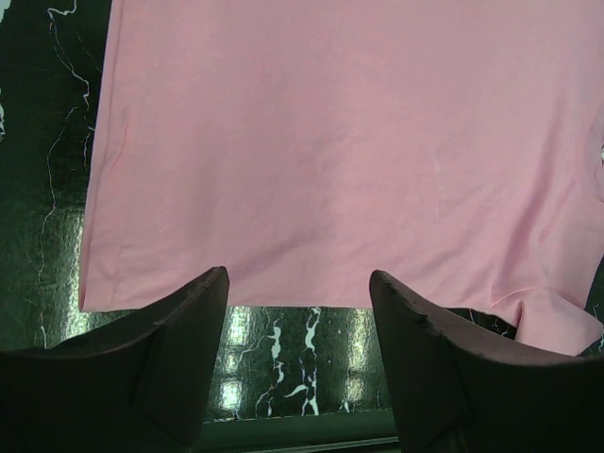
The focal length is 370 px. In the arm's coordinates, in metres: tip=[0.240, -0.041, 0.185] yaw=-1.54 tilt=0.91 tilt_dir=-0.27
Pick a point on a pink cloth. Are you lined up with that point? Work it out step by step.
Pink cloth: at (305, 145)
Where the gripper would land, going straight down: (224, 249)
Offset right in the picture ≈ 0.071 m
Offset up in the picture ≈ 0.095 m
Picture right, in the arm's axes = (cos(yaw), sin(yaw)) = (cos(-1.54), sin(-1.54)) = (0.031, -1.000)
Picture up, in the arm's axes = (-sin(yaw), cos(yaw)) = (1.000, 0.031)
Move = offset right × picture right + offset up × picture up = 0.071 × (0.031, -1.000) + 0.095 × (1.000, 0.031) = (0.097, -0.068) m
Goal = tip + move = (0.240, -0.041) + (0.097, -0.068) = (0.337, -0.109) m
Distance to move = √(0.097² + (-0.068)²) = 0.118 m
Lined up (within 0.02 m)? 0.118 ≥ 0.02, so no
